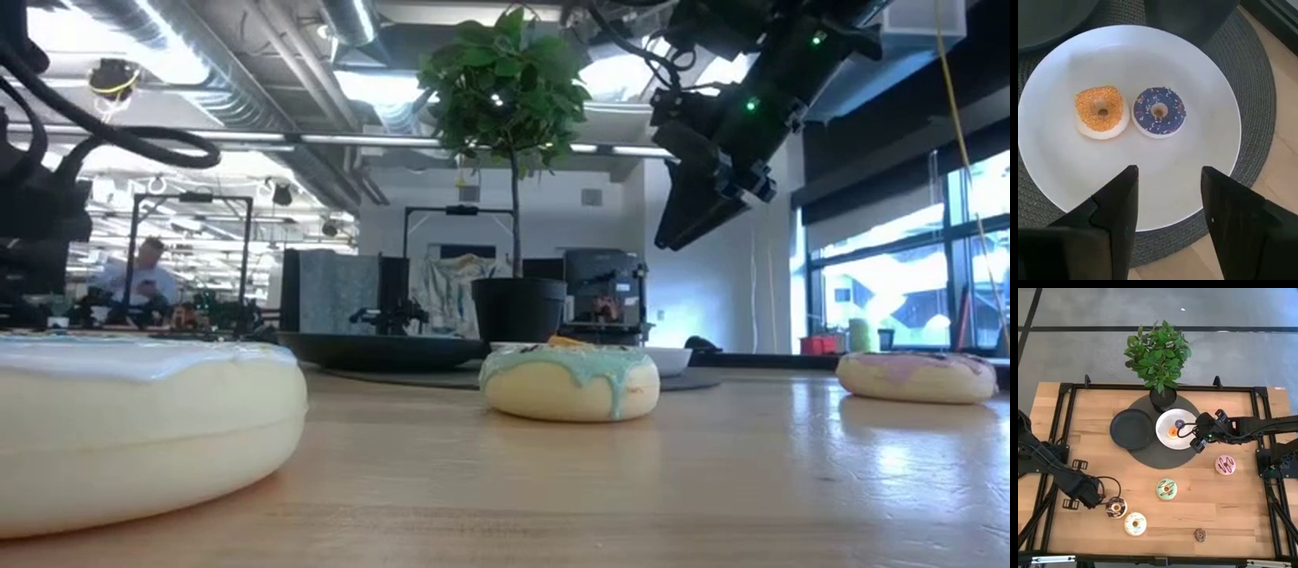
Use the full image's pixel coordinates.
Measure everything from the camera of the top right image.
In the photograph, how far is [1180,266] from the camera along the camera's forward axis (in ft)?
0.68

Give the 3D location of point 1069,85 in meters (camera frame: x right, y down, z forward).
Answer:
(-0.088, -0.054, 0.244)

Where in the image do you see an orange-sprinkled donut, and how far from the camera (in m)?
(1100, 110), 0.216 m

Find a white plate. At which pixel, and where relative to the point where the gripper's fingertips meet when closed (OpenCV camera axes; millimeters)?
[1056, 156], offset (-95, -4, 107)

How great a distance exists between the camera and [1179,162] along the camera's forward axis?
0.766 ft

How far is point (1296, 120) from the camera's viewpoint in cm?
27.3

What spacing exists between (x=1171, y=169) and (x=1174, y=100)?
0.209 ft

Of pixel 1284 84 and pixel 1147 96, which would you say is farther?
pixel 1284 84

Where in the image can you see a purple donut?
[1160, 110]

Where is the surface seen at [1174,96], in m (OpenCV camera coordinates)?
(0.015, -0.040, 0.235)

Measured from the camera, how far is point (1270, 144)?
0.844 ft

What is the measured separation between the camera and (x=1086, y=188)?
0.21m

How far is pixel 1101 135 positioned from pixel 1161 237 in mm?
101

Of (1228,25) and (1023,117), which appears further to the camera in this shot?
(1228,25)

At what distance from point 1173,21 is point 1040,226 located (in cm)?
22.0

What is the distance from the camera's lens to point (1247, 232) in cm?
6.9

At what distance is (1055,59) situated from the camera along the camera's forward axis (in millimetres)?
234

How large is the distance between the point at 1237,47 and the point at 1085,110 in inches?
7.60

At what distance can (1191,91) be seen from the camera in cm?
26.0

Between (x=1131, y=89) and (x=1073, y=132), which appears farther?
(x=1131, y=89)
